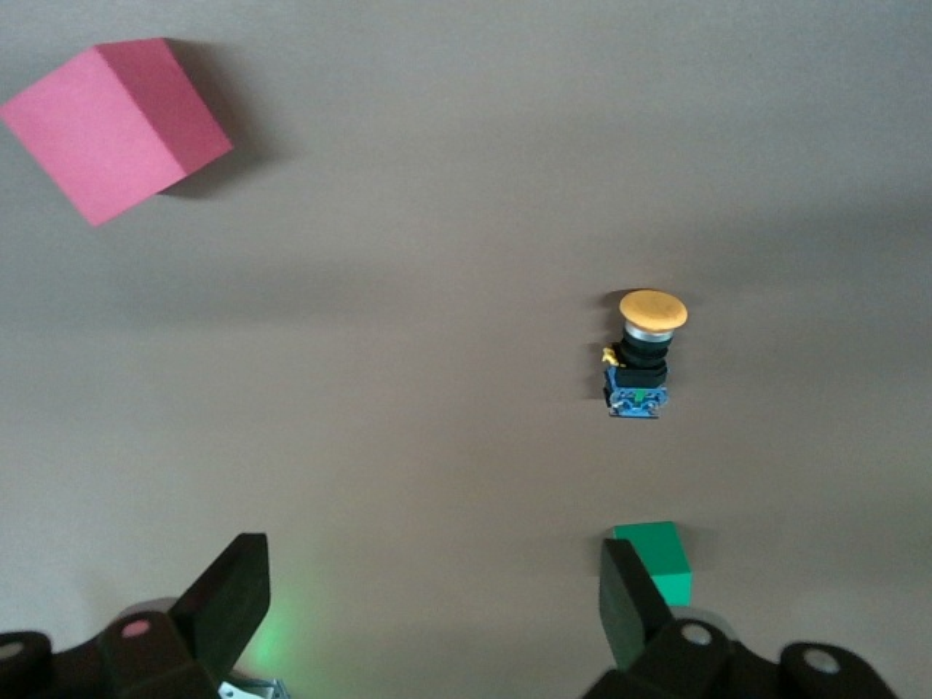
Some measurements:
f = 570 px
Suppose a light puff of air blows the green cube seen at (656, 539) slightly toward the camera's left. Do the green cube seen at (656, 539) and the pink foam cube seen at (118, 127) end up further apart or closer together?
Options: closer together | further apart
closer together
Which way would a fan aimed from the pink foam cube seen at (118, 127) at the green cube seen at (656, 539) push the air, right or left as seen by the camera?
Options: right | left
right
